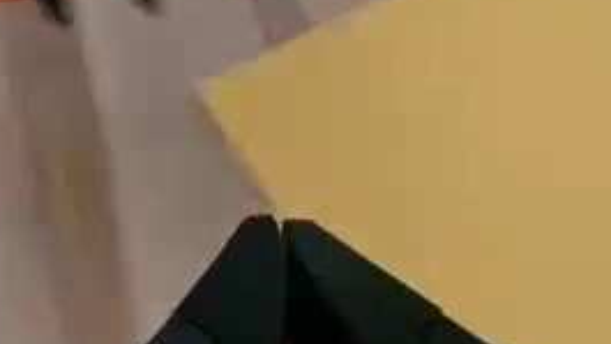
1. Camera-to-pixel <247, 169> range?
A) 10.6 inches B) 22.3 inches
A
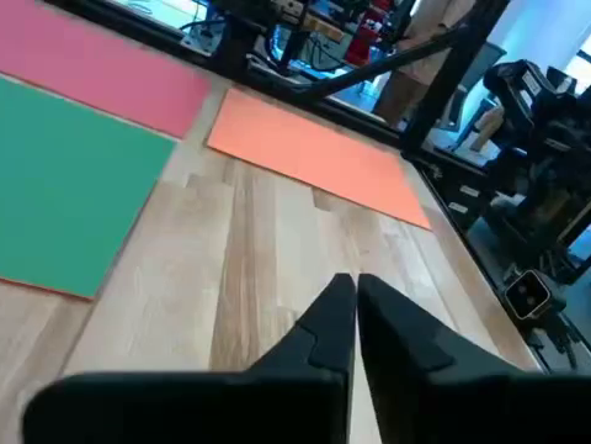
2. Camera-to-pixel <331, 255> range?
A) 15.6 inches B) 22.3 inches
A
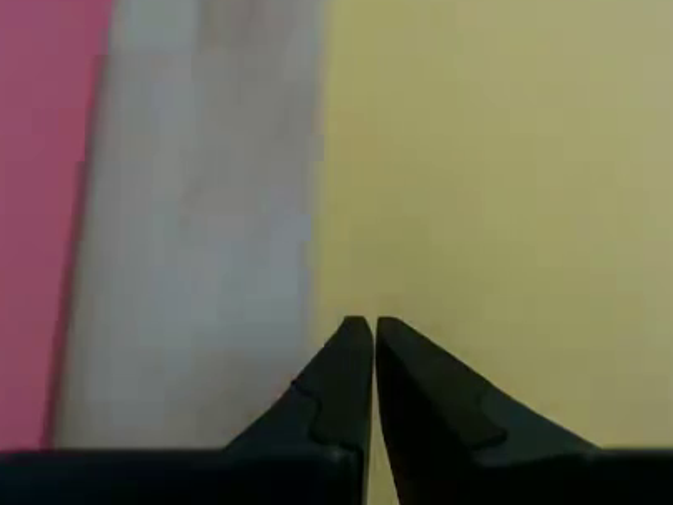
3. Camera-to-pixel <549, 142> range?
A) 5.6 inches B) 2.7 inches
A
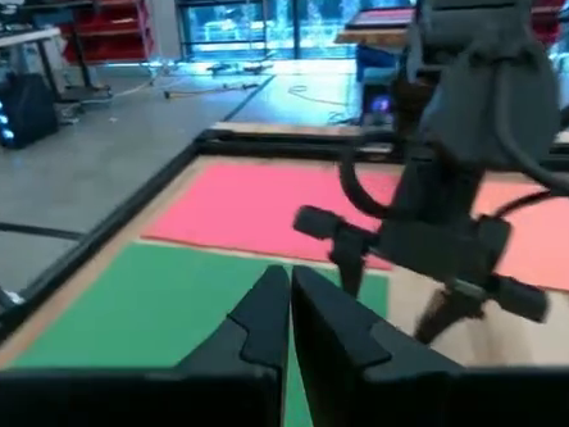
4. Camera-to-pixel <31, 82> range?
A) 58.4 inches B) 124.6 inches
B
